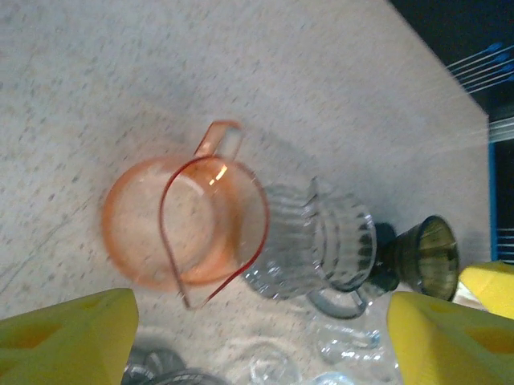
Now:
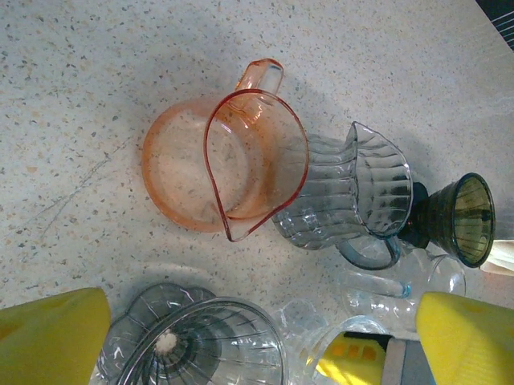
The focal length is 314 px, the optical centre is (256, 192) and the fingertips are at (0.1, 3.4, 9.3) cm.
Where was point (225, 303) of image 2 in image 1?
[185, 375]
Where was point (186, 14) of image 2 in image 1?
[151, 74]
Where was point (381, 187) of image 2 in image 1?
[345, 237]
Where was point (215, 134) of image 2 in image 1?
[181, 188]
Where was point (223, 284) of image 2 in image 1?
[189, 342]
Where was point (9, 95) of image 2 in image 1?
out of view
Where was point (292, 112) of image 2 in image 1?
[252, 175]
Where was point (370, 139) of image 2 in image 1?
[333, 192]
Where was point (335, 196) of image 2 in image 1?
[298, 250]
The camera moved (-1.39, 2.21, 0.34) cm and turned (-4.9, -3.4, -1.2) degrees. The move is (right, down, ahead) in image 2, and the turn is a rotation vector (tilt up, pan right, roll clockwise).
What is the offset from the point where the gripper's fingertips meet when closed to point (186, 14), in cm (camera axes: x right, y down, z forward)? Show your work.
Same point in image 1: (151, 74)
Lens distortion: small
With the camera's turn undone = (151, 74) rotated by (4.9, 3.4, 1.2) degrees = (171, 43)
Disparity in y = 43 − 14 = 29 px
Pixels from centre = 43 − 192 = -149 px
Depth = (focal length × move down − pixels from centre × move ahead) / disparity = (314 × 2.21 − (-149) × 0.34) / 29 = (693.94 − (-50.66)) / 29 = 744.6 / 29 = 25.7 cm
Right of the camera = (x − centre x) × depth / focal length = (186 − 256) × 25.7 / 314 = -5.7 cm
Down from the camera = (y − centre y) × depth / focal length = (14 − 192) × 25.7 / 314 = -14.6 cm
Offset = (right, down, depth) − fingertips = (-5.7, -14.6, 25.7) − (0.1, 3.4, 9.3) = (-5.8, -18.0, 16.4) cm
Is that point where the fingertips would close? no
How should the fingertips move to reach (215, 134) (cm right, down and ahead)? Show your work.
Same point in image 1: (181, 188)
Lens distortion: small
With the camera's turn undone = (181, 188) rotated by (4.9, 3.4, 1.2) degrees = (201, 160)
Disparity in y = 160 − 134 = 26 px
Pixels from centre = 160 − 192 = -32 px
Depth = (focal length × move down − pixels from centre × move ahead) / disparity = (314 × 2.21 − (-32) × 0.34) / 26 = (693.94 − (-10.88)) / 26 = 704.82 / 26 = 27.1 cm
Right of the camera = (x − centre x) × depth / focal length = (215 − 256) × 27.1 / 314 = -3.5 cm
Down from the camera = (y − centre y) × depth / focal length = (134 − 192) × 27.1 / 314 = -5.0 cm
Offset = (right, down, depth) − fingertips = (-3.5, -5.0, 27.1) − (0.1, 3.4, 9.3) = (-3.6, -8.4, 17.8) cm
Is that point where the fingertips would close? no
